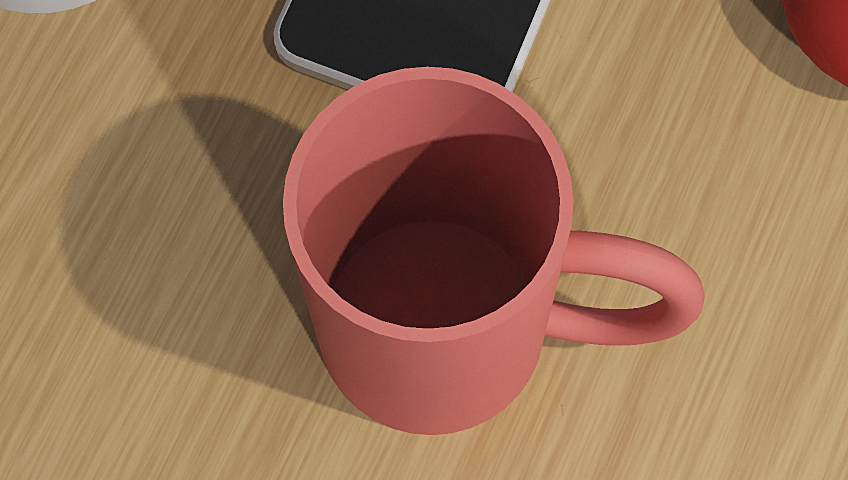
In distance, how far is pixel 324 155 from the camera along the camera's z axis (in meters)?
0.39

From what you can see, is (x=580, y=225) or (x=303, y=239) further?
(x=580, y=225)

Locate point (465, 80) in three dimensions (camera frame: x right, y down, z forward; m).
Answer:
(0.010, -0.037, 0.378)

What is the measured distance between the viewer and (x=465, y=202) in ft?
1.50

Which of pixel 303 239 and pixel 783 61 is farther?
pixel 783 61

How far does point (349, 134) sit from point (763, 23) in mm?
167

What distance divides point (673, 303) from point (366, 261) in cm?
11.0

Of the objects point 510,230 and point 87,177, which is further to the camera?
point 87,177

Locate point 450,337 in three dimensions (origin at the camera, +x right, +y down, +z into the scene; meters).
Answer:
(0.006, 0.021, 0.360)

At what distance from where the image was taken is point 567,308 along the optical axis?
0.44m

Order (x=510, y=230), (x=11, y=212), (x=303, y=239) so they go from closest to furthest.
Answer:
(x=303, y=239)
(x=510, y=230)
(x=11, y=212)

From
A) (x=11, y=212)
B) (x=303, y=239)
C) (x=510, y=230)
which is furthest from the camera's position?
(x=11, y=212)

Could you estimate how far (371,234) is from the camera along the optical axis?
472 mm

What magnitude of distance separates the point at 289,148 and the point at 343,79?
26mm

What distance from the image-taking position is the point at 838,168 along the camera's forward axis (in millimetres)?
486

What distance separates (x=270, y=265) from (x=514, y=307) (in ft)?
0.44

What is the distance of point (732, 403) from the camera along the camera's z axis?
465 mm

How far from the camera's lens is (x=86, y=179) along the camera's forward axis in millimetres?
487

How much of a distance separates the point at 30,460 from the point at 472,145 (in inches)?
6.21

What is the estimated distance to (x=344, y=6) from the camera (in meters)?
0.49

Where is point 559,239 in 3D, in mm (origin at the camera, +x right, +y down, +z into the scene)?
(30, 0, 366)

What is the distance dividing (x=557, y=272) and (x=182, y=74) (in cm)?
17.1

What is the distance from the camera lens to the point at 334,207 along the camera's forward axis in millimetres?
425
